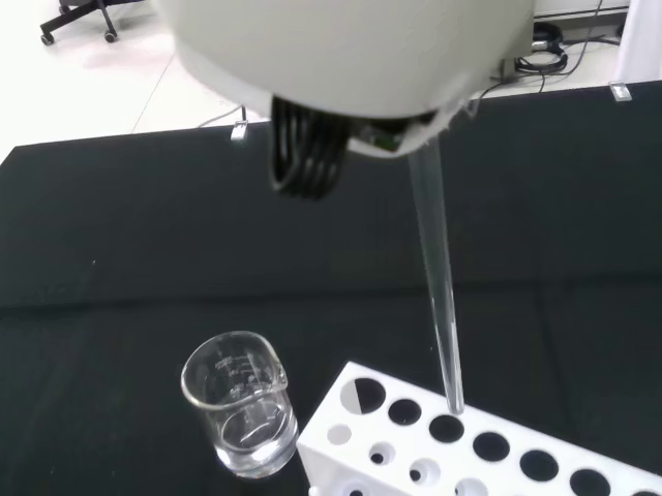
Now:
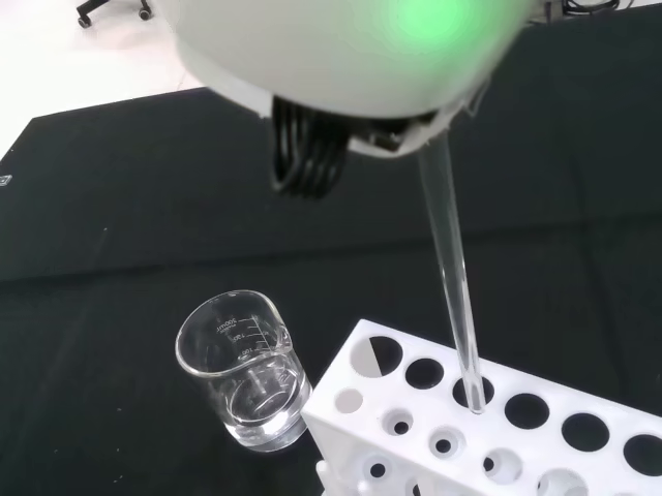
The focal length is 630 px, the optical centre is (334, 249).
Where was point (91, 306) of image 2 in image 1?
[82, 336]
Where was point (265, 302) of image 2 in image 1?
[262, 342]
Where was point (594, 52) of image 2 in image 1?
[547, 124]
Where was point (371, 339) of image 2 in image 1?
[356, 380]
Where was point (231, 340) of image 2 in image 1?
[226, 375]
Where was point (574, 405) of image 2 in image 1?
[530, 443]
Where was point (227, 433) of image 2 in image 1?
[217, 460]
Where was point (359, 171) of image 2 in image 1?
[337, 220]
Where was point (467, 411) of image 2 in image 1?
[441, 445]
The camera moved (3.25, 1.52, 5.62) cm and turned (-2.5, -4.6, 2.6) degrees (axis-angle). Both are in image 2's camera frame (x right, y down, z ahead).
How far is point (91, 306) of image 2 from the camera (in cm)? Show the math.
Same point in image 1: (82, 336)
Lens distortion: small
With the camera's turn undone = (82, 336) rotated by (2.5, 4.6, -2.6) degrees = (144, 316)
Parallax in x = 144 - 91 = 53 px
Pixels from centre = 144 - 334 = -190 px
Depth = (focal length * move right - pixels from centre * move ahead) / parallax = (630 * 3.25 - (-190) * 5.62) / 53 = (2047.5 - (-1067.8)) / 53 = 3115.3 / 53 = 58.8 cm
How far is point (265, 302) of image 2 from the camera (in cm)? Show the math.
Same point in image 1: (262, 342)
Lens distortion: small
With the camera's turn undone = (262, 342) rotated by (2.5, 4.6, -2.6) degrees = (317, 316)
Parallax in x = 317 - 265 = 52 px
Pixels from centre = 317 - 334 = -17 px
Depth = (focal length * move right - pixels from centre * move ahead) / parallax = (630 * 3.25 - (-17) * 5.62) / 52 = (2047.5 - (-95.54)) / 52 = 2143.04 / 52 = 41.2 cm
